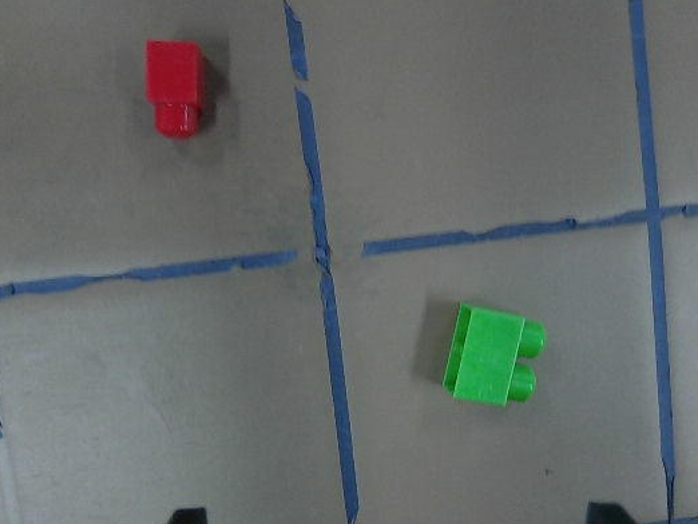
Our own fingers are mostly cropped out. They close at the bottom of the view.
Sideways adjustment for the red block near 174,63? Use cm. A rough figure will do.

12 cm left

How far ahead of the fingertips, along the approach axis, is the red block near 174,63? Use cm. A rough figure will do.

24 cm

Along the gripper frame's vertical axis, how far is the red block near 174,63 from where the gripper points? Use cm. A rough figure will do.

18 cm up

